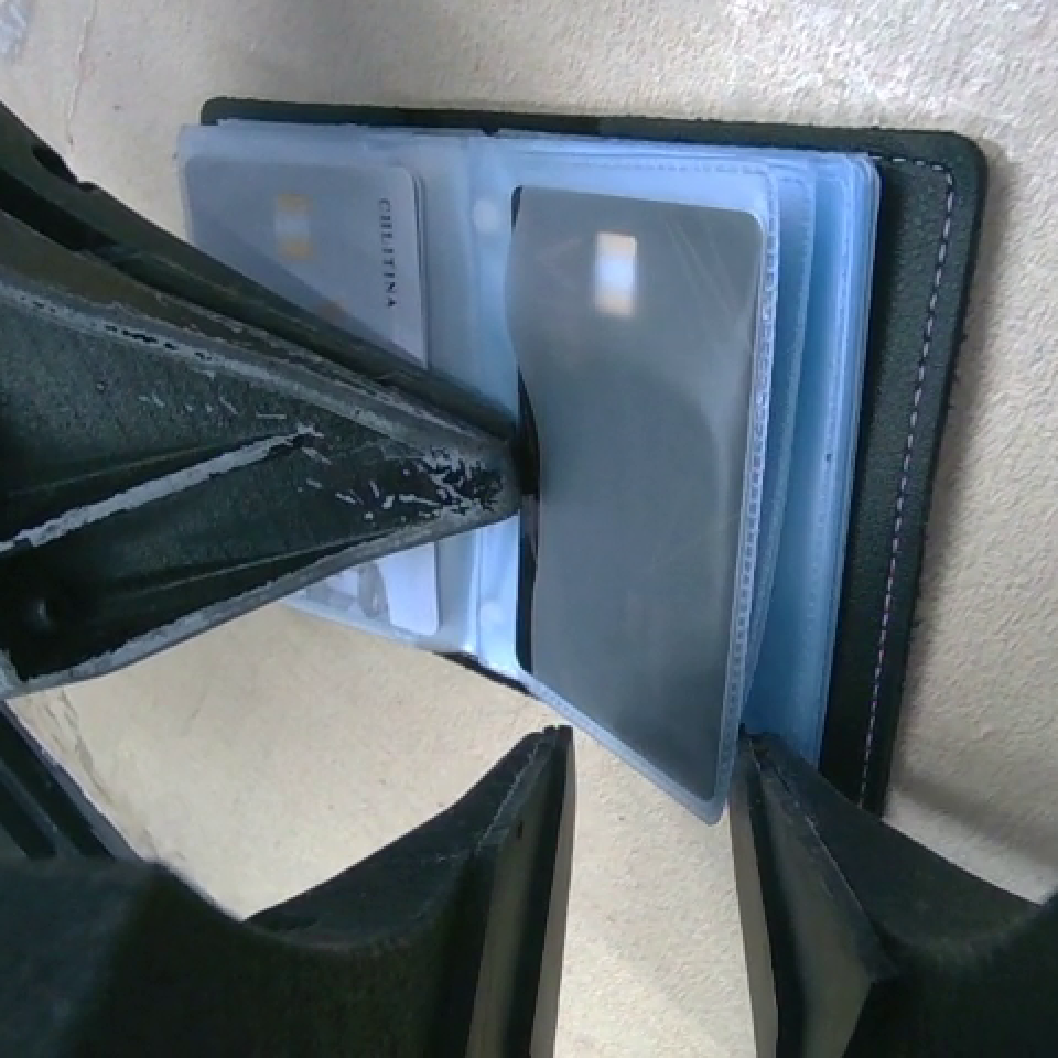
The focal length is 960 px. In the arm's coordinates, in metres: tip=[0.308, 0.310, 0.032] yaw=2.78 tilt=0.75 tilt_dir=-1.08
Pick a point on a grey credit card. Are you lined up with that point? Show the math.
Grey credit card: at (631, 270)
Spot straight below the gripper: (677, 755)
Gap right in the picture ~ -0.006 m
Gap up in the picture ~ 0.073 m
Picture right, in the arm's axes = (cos(yaw), sin(yaw)) = (cos(2.78), sin(2.78)) = (-0.935, 0.354)
Picture up, in the arm's axes = (-sin(yaw), cos(yaw)) = (-0.354, -0.935)
Move = gap right * picture right + gap up * picture up = -0.006 * (-0.935, 0.354) + 0.073 * (-0.354, -0.935) = (-0.020, -0.070) m
Goal = tip + move = (0.308, 0.310) + (-0.020, -0.070) = (0.288, 0.240) m
Length of the move = sqrt((-0.020)**2 + (-0.070)**2) = 0.073 m
Lined up (within 0.02 m)? 0.073 >= 0.02, so no
